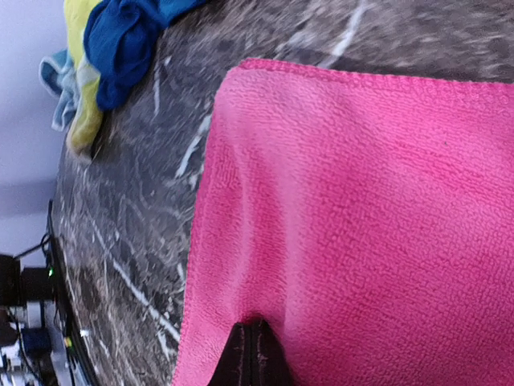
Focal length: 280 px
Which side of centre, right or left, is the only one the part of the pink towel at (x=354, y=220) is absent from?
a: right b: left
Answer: b: left
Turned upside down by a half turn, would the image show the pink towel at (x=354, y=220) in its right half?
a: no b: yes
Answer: a: no
